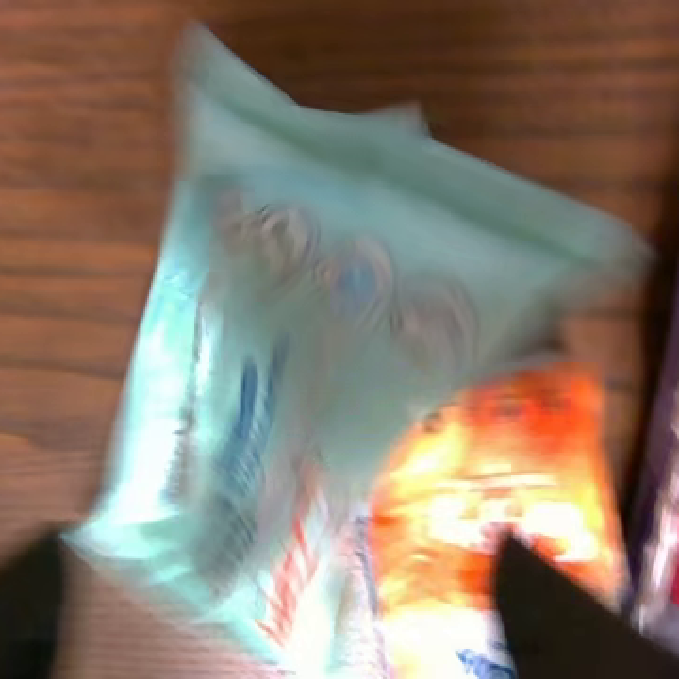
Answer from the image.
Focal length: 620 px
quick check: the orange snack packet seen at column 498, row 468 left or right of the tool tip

I'm going with right.

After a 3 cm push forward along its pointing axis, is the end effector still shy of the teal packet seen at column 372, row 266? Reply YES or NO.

YES

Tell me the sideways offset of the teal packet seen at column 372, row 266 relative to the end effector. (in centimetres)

2.4 cm right to line up with the teal packet seen at column 372, row 266.

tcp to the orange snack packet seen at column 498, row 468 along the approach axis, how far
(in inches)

That'd be 1.0 in.

